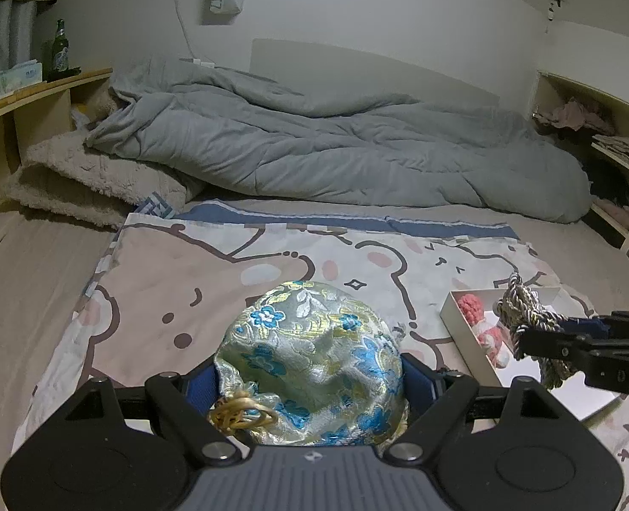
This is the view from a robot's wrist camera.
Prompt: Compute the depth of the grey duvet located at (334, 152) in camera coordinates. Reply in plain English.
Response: Roughly 31.8 in.

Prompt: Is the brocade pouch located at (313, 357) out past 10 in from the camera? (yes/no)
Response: No

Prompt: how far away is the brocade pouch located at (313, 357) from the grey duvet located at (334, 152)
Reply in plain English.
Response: I get 29.8 in.

